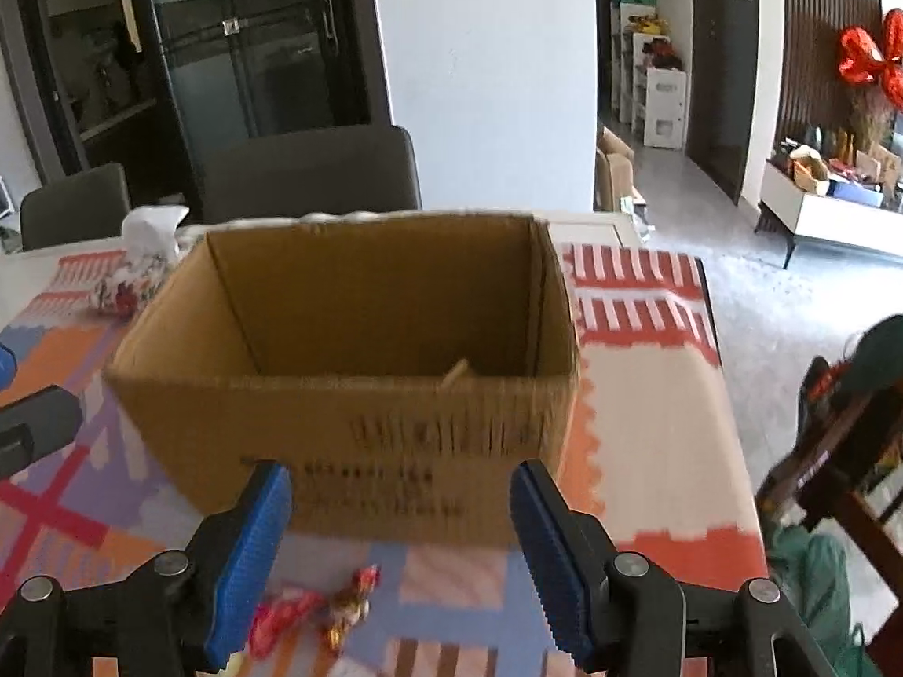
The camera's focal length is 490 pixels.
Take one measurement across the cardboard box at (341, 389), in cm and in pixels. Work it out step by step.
Real size ≈ 19.7 cm
Edge pixels: (334, 534), (350, 221)
Apparent size = √((350 − 334)² + (534 − 221)²) = 313 px
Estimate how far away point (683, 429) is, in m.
0.320
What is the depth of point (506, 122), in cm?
125.1
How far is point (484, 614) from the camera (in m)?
0.243
